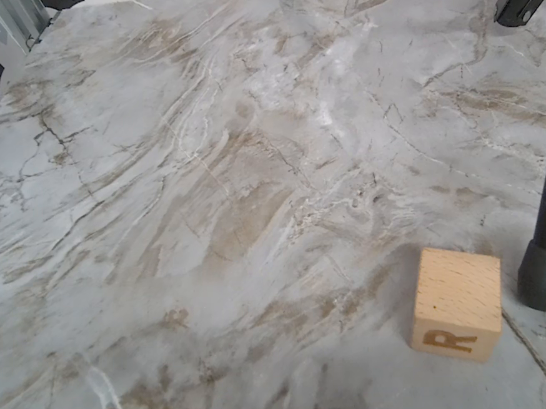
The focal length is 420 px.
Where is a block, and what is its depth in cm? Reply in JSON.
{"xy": [456, 313], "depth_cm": 15.2}
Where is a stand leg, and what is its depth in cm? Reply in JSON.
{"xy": [544, 276], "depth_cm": 16.2}
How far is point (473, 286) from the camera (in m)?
0.157
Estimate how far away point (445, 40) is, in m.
0.294
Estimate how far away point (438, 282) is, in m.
0.160
